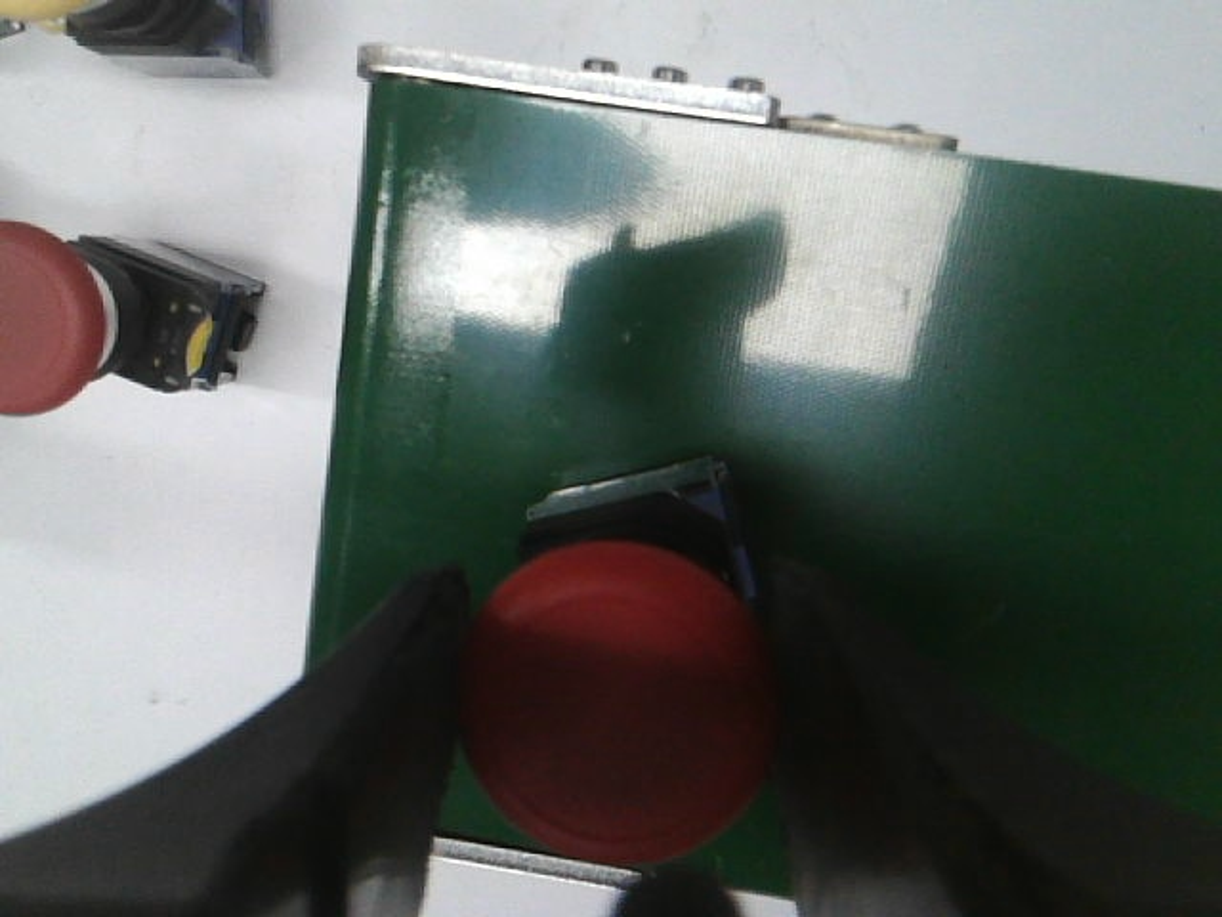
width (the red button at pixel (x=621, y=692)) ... 3.8 cm
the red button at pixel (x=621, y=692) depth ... 11.3 cm
